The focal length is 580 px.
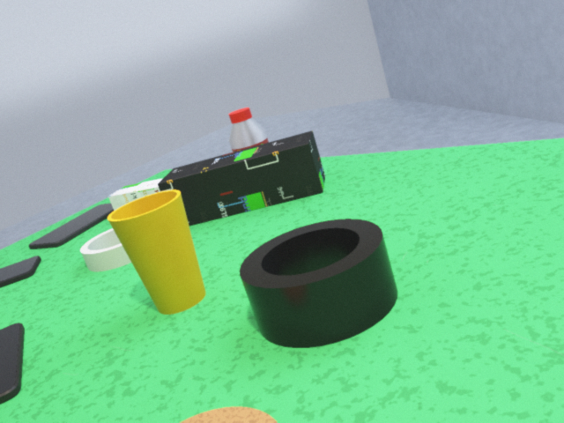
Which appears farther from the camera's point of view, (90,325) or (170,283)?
(90,325)

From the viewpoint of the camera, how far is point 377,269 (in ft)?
1.304

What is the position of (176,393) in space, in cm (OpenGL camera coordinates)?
(-7.2, -12.4, -39.2)

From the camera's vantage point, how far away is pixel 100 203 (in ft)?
3.461

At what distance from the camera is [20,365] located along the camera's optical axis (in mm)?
495

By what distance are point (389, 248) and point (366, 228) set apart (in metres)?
0.079

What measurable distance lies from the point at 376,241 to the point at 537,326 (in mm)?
116

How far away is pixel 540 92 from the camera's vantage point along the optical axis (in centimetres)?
321.3

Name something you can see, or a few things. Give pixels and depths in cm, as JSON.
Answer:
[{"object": "cup", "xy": [161, 249], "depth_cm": 48.8}]

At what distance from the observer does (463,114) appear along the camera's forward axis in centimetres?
395.3

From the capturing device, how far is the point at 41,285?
2.296 feet

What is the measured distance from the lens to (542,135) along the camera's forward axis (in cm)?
304.1

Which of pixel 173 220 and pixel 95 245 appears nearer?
pixel 173 220

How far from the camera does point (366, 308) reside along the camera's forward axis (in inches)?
15.46

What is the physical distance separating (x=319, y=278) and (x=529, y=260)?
159mm

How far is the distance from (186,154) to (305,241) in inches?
211.53

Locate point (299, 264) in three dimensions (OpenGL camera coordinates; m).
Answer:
(0.014, -0.044, -0.472)

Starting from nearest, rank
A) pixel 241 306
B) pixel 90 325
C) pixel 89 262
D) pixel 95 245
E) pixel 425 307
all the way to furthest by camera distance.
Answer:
pixel 425 307 < pixel 241 306 < pixel 90 325 < pixel 89 262 < pixel 95 245
